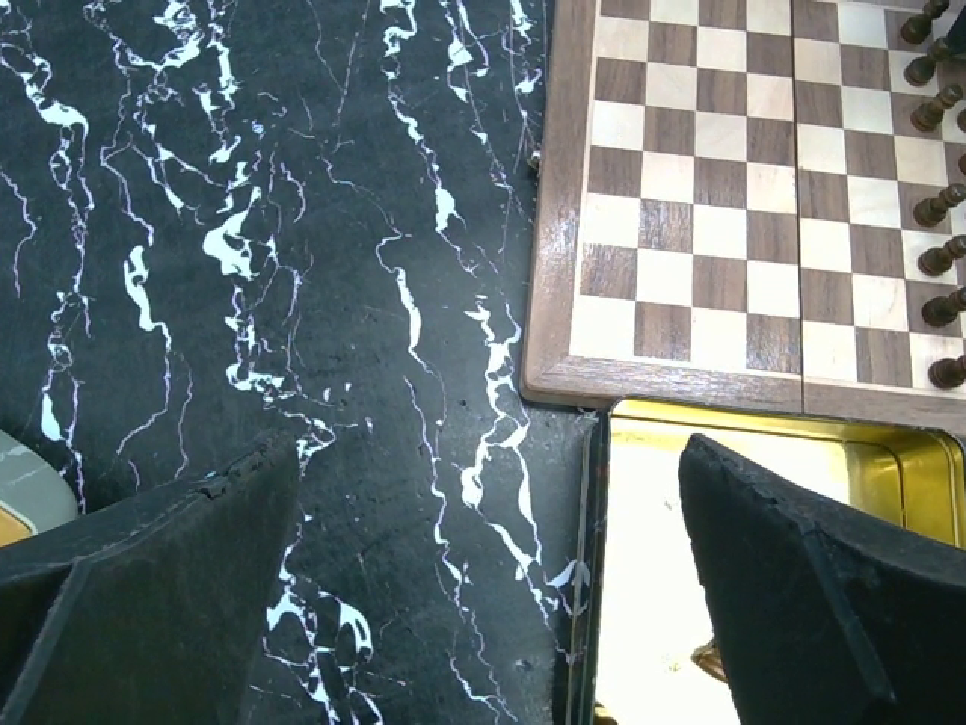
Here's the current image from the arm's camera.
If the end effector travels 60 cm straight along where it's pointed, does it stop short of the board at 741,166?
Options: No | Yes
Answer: No
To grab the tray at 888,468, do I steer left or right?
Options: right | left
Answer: right
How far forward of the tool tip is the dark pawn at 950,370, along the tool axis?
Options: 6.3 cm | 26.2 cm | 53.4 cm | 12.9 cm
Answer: 12.9 cm
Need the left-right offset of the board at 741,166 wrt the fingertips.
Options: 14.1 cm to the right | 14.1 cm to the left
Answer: 14.1 cm to the right
